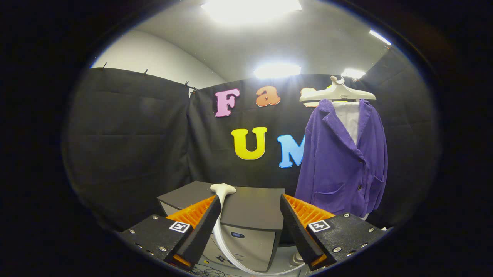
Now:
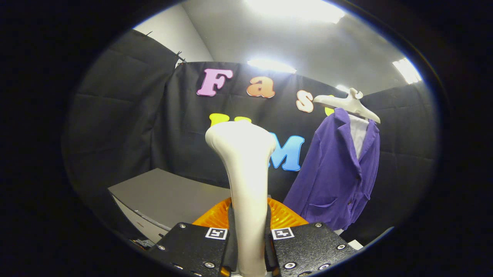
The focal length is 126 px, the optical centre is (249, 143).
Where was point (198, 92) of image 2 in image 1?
[216, 115]
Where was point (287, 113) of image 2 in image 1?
[296, 113]
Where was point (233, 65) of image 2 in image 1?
[237, 83]
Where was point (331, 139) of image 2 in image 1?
[319, 130]
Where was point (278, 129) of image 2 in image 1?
[292, 130]
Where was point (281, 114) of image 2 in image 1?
[292, 116]
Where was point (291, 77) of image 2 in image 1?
[291, 79]
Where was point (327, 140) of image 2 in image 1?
[316, 132]
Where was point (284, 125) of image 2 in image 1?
[297, 125]
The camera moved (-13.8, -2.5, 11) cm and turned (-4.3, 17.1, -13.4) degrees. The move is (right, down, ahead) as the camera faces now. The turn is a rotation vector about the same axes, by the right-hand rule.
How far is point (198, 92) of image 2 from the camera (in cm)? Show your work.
Same point in image 1: (216, 115)
Lens distortion: too large to triangulate
Depth by eye: about 89.4 cm
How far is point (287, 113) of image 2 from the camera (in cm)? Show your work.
Same point in image 1: (296, 113)
Lens distortion: too large to triangulate
Depth by eye: about 94.8 cm
